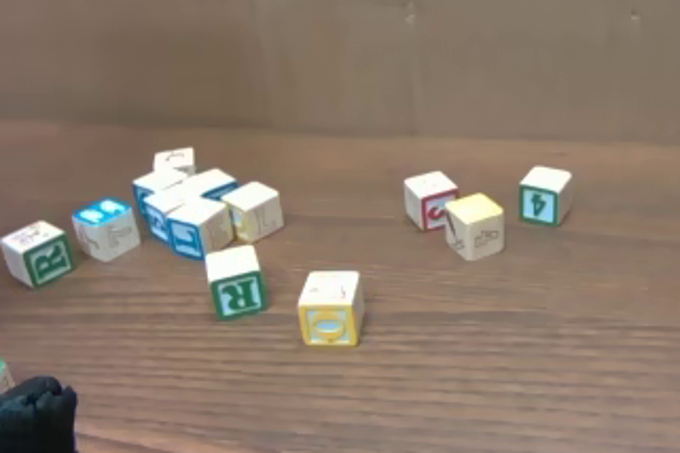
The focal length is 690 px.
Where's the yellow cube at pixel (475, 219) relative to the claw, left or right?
right

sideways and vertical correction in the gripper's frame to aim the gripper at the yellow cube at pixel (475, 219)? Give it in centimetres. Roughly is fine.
2 centimetres right; 14 centimetres down

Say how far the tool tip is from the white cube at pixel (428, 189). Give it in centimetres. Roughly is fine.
39 centimetres

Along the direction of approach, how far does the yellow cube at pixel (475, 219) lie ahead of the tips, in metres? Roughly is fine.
0.32 metres

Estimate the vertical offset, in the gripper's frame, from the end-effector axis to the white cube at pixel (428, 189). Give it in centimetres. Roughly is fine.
14 centimetres down

